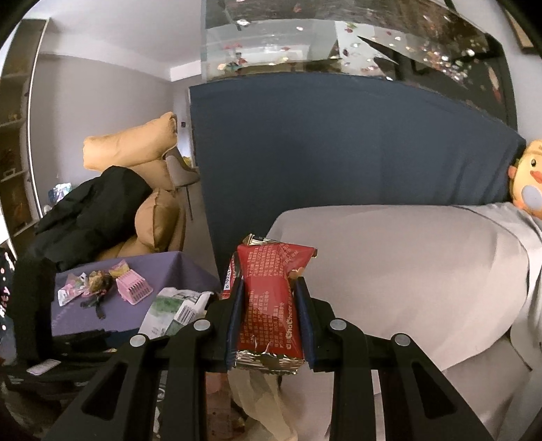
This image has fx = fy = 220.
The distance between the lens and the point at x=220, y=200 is 43.4 centimeters.
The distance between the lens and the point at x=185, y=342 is 6.4 centimeters.
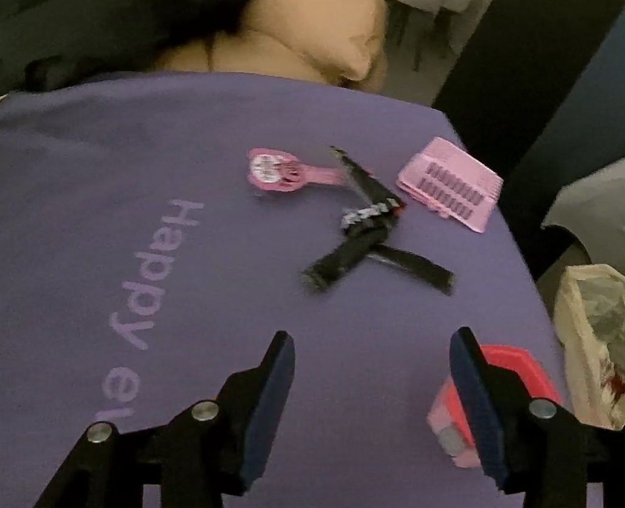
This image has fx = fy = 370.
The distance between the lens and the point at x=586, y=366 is 18.7 centimeters.
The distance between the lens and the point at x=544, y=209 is 46.6 centimeters.
